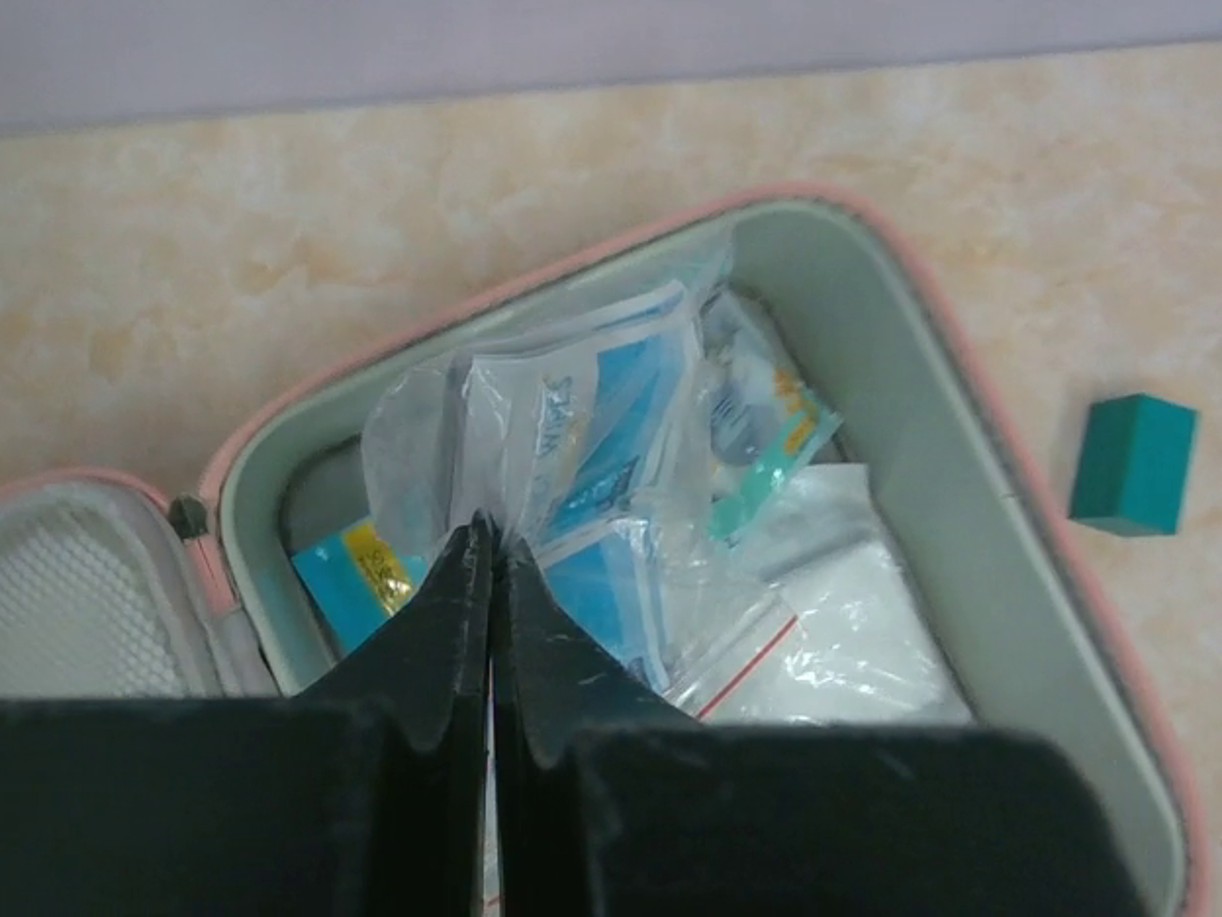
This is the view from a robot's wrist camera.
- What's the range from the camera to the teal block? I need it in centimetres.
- Roughly 31.7cm.
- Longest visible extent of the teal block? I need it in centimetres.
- Roughly 5.4cm.
